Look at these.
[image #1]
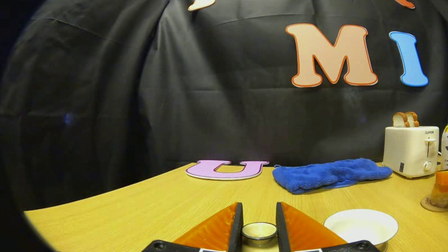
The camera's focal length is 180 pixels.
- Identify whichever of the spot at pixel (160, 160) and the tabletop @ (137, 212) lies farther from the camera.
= spot at pixel (160, 160)
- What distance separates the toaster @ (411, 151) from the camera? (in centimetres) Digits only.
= 25.9
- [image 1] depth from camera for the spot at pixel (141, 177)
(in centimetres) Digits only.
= 72.5
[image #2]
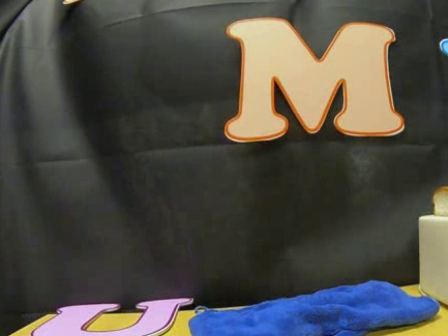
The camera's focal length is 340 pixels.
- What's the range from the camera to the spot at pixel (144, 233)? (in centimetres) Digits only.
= 62.4
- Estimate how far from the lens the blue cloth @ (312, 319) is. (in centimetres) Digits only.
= 35.0
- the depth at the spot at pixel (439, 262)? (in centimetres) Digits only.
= 39.6
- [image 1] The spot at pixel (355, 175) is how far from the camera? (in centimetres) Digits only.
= 35.1
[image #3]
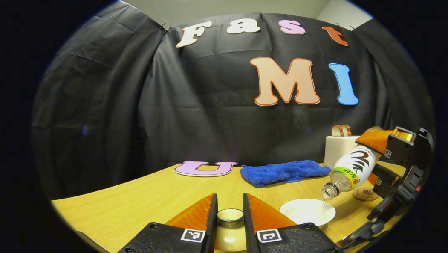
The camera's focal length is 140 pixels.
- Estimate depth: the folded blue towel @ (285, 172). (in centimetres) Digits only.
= 39.5
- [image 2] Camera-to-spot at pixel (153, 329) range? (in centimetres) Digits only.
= 46.0
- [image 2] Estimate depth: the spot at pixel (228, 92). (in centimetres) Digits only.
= 64.1
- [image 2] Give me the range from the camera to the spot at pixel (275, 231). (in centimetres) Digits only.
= 60.1
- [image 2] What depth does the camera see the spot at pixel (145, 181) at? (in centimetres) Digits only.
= 63.2
